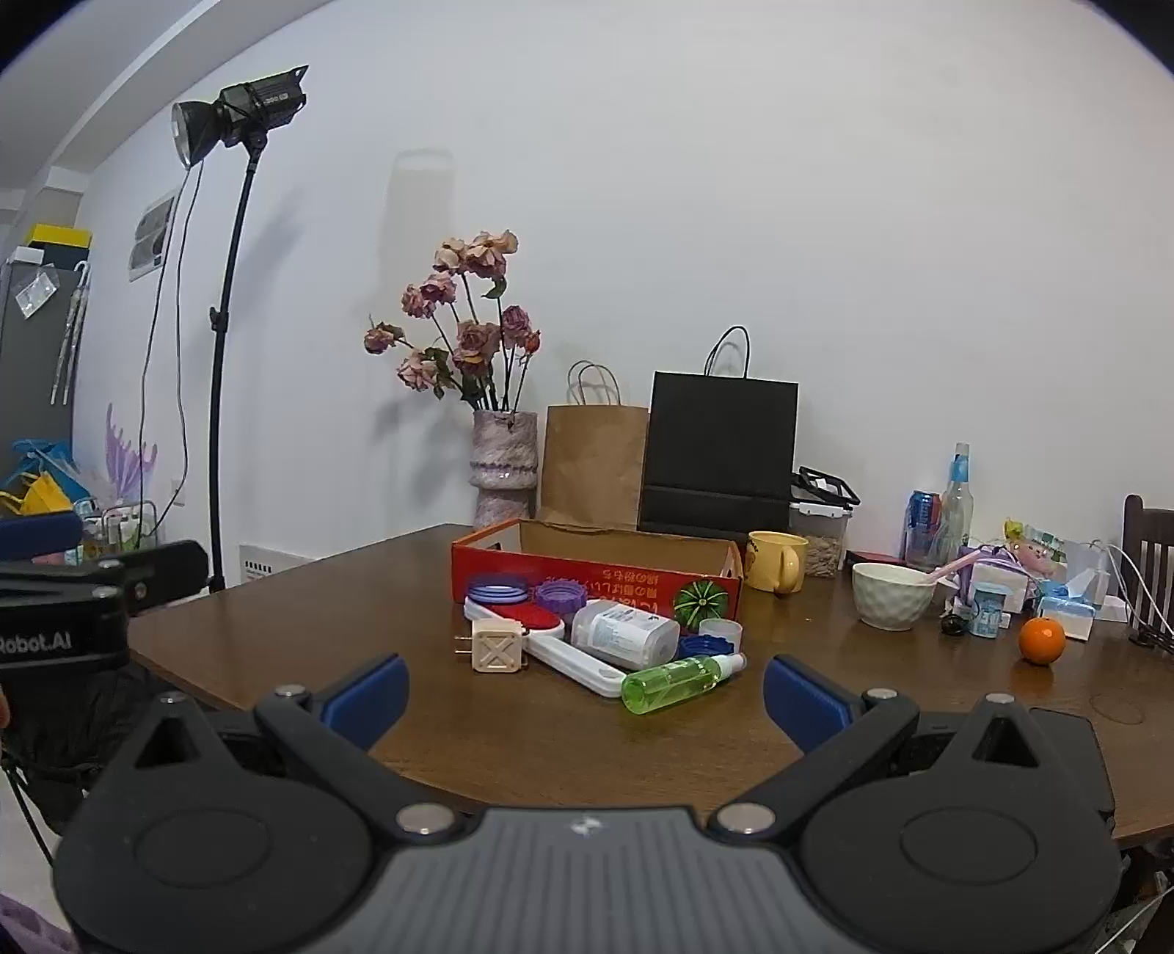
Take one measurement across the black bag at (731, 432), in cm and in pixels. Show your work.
Actual size ≈ 25.3 cm
Endpoints: (648, 425), (794, 438)
Size in the image = √((794 - 648)² + (438 - 425)²) = 147 px
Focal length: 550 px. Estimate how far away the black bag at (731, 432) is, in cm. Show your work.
Distance from the camera = focal length × actual size / size in the image = 550 × 25.3 / 147 = 94.7 cm
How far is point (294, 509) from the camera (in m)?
1.335
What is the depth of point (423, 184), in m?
1.100
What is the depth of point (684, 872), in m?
0.047
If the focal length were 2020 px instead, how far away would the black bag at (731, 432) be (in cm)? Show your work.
Distance from the camera = focal length × actual size / size in the image = 2020 × 25.3 / 147 = 347.7 cm
